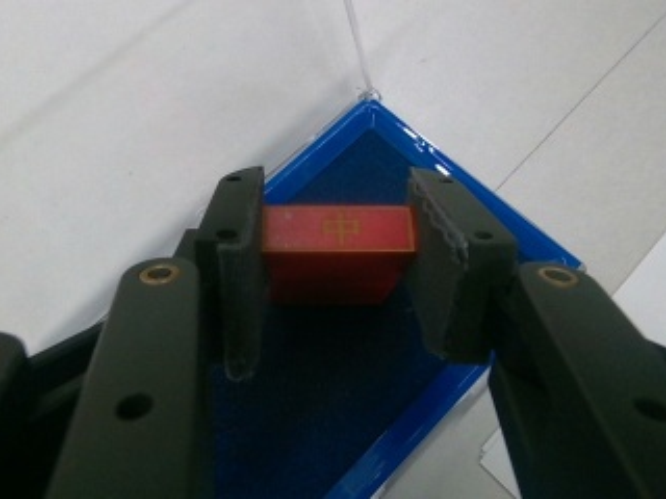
how far is it the blue box seen at x=338, y=373 to the small red block seen at x=336, y=244

approx. 4.1 centimeters

I'm wondering how far pixel x=354, y=344 is from pixel x=250, y=252.

approx. 5.3 centimeters

distance from camera to the blue box seen at x=338, y=373?

approx. 12.2 centimeters

Is pixel x=50, y=38 farther from the camera than the small red block seen at x=336, y=244, or is it the other way around?

pixel x=50, y=38

Which one's nearer, pixel x=637, y=30 or pixel x=250, y=252?

pixel x=250, y=252

What's the camera depth reading for pixel x=130, y=127?

approx. 16.6 centimeters

distance camera pixel x=394, y=221

approx. 10.5 centimeters

Has pixel x=354, y=344 got more than 20 centimeters of space between it and the camera?

no

